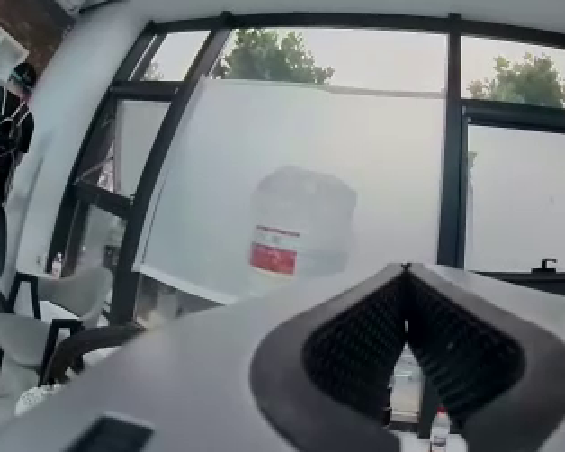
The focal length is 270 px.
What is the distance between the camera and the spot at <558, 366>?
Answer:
0.045 m
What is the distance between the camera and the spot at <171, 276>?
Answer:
1.653 m
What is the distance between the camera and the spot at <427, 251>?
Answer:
1.102 m
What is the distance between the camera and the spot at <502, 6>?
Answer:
0.820 m
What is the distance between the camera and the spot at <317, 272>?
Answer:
0.674 m
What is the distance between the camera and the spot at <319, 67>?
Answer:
1.435 m
